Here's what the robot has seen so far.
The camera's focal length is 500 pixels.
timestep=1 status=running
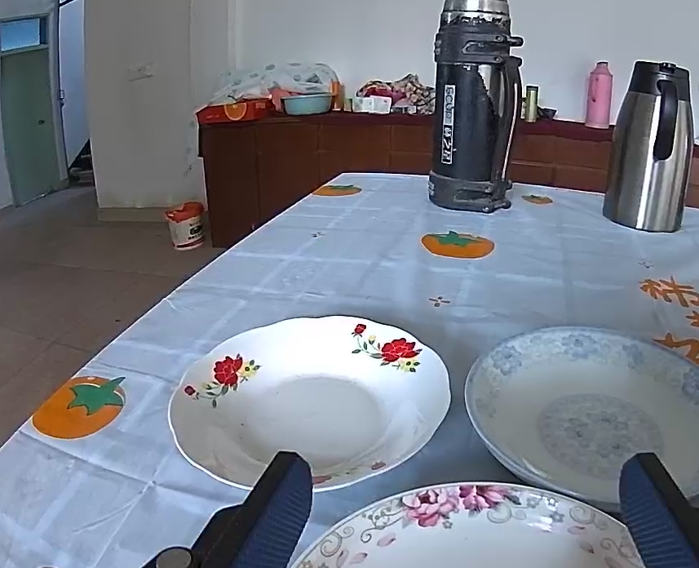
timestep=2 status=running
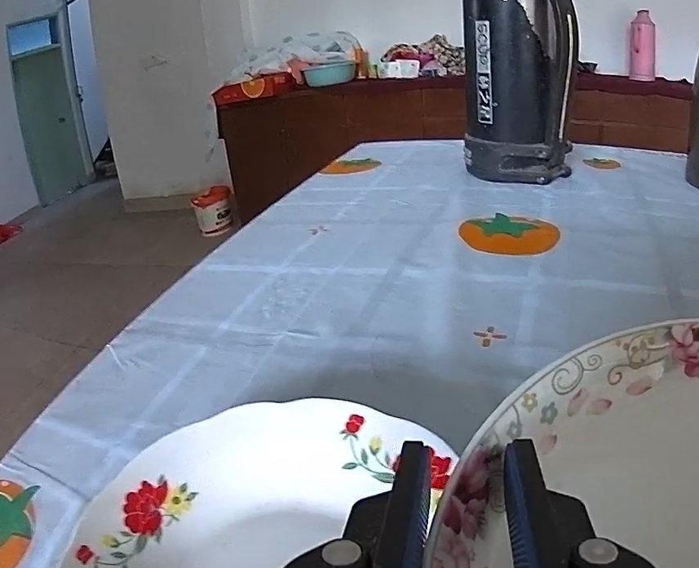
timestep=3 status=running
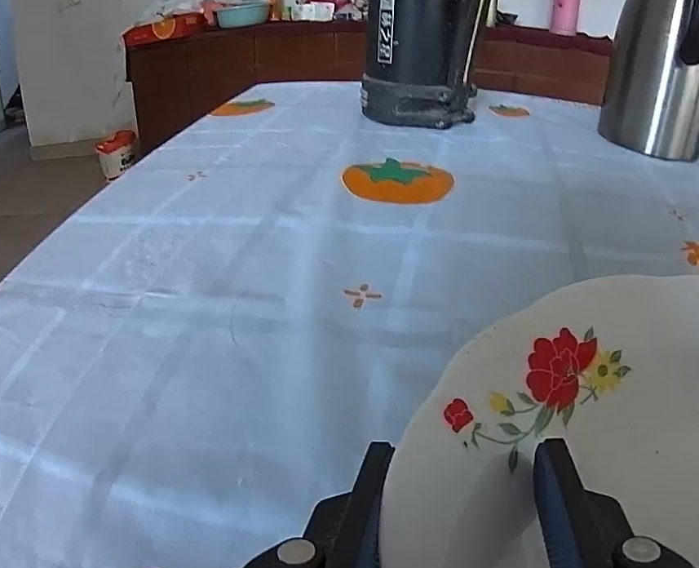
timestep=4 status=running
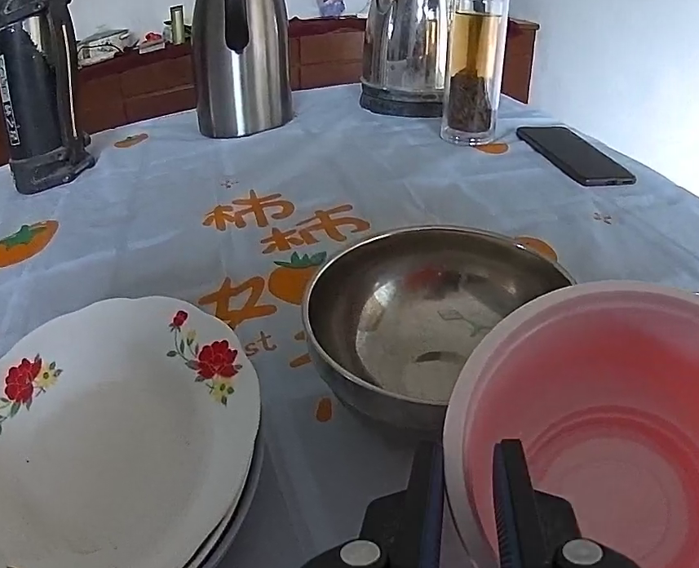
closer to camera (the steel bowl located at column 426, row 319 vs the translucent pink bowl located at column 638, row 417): the translucent pink bowl
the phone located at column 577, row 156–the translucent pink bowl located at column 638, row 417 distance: 434 millimetres
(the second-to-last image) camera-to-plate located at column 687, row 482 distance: 112 millimetres
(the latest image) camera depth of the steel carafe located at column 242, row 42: 522 millimetres
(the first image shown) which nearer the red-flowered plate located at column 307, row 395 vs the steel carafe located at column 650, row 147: the red-flowered plate
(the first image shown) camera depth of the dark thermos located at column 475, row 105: 665 millimetres
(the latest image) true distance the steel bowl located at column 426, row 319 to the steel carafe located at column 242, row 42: 437 millimetres
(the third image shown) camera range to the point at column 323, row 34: 2055 millimetres
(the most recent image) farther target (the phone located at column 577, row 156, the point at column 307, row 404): the phone located at column 577, row 156
